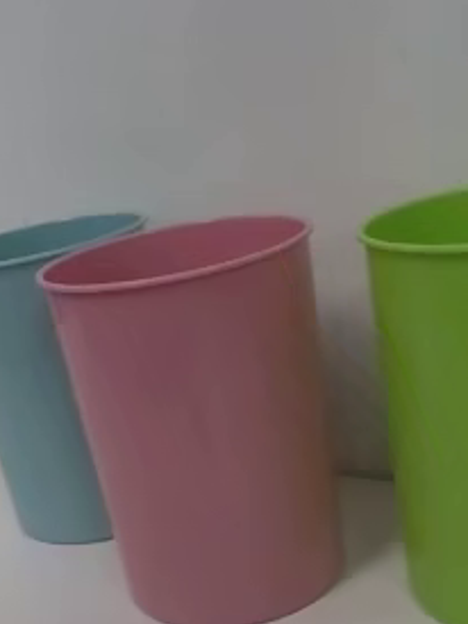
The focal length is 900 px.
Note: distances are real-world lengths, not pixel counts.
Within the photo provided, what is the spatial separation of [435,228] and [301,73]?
5.95 inches

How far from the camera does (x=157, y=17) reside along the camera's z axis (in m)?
0.680

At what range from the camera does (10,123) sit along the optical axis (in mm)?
796

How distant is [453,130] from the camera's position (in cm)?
58.6

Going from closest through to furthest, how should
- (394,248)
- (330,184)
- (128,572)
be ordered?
(394,248) < (128,572) < (330,184)

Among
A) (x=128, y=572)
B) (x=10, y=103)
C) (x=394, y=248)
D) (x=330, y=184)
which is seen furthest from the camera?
(x=10, y=103)

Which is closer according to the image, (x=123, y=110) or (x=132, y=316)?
(x=132, y=316)

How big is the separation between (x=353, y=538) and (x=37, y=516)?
24.4cm

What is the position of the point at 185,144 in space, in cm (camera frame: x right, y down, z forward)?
(-3.7, -12.3, 70.2)

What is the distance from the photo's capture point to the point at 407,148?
60.6 cm

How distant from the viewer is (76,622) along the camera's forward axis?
55.9 cm

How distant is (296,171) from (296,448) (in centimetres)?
22.2

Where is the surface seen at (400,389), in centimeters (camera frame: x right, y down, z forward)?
(8.8, 4.2, 47.8)

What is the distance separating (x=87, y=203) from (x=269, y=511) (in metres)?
0.363

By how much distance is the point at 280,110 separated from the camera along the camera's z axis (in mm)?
649

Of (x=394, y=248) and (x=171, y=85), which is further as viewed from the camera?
(x=171, y=85)

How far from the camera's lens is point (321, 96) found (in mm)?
629

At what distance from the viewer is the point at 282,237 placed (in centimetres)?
57.4

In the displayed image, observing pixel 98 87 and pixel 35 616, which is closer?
pixel 35 616

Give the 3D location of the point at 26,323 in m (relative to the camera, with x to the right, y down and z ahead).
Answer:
(-0.143, 0.009, 0.619)

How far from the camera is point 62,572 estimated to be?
627 millimetres

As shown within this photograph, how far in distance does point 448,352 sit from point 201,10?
0.338 m

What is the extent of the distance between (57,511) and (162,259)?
0.688 ft
